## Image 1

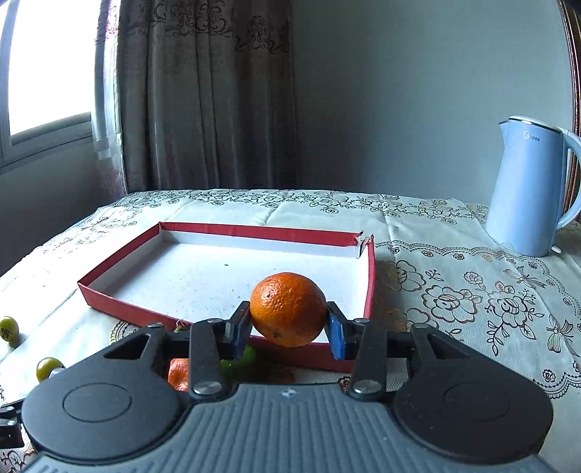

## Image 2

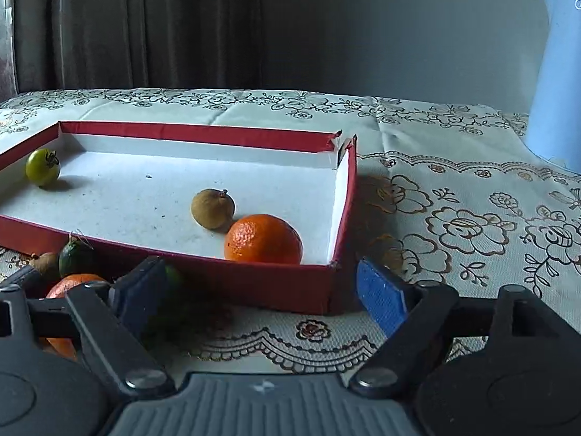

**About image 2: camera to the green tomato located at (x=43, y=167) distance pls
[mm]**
315

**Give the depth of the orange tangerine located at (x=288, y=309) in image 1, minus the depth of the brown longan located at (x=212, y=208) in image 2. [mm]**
-160

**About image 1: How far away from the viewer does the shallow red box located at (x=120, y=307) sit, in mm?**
226

